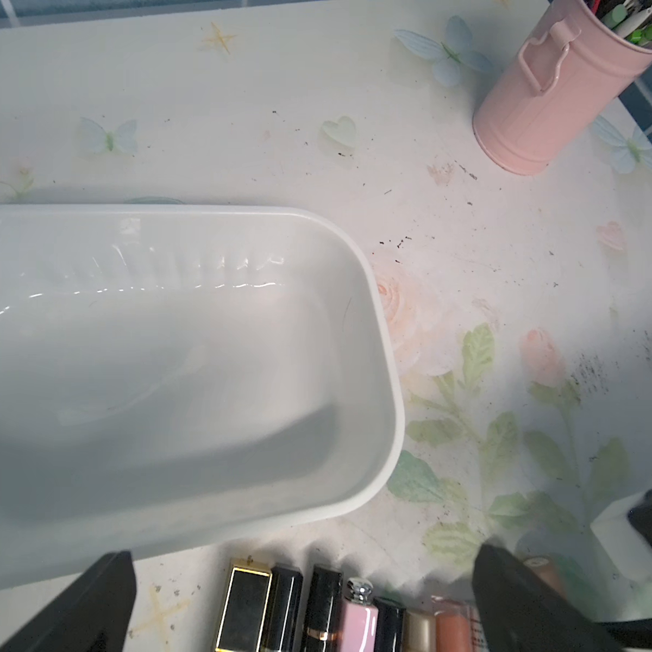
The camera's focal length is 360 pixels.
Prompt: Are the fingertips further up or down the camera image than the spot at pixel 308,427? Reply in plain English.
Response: In the camera image, the fingertips appear further down.

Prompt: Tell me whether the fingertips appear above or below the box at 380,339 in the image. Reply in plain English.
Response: In the image, the fingertips are below the box at 380,339.

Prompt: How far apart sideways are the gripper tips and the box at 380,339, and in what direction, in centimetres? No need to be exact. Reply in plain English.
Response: Compared with the fingertips, the box at 380,339 sits off to the side by 4 centimetres to the right.

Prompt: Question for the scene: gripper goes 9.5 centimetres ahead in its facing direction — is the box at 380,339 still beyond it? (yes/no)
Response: yes

